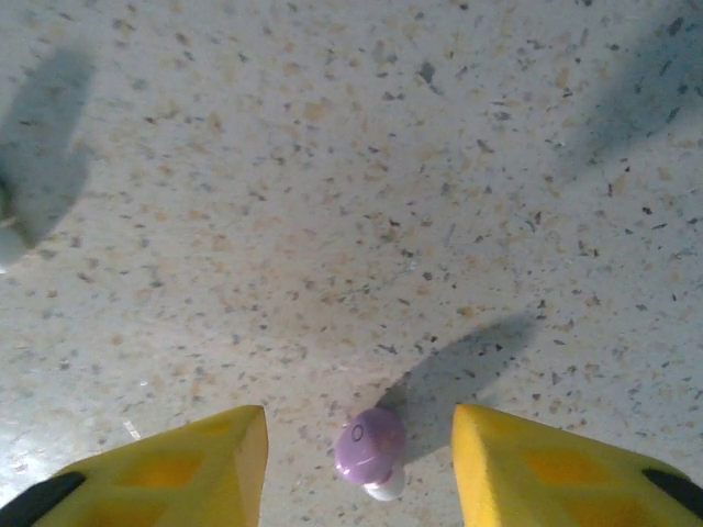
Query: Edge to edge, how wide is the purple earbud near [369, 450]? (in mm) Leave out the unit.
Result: 18
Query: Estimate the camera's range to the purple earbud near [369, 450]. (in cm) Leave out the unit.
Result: 10.9
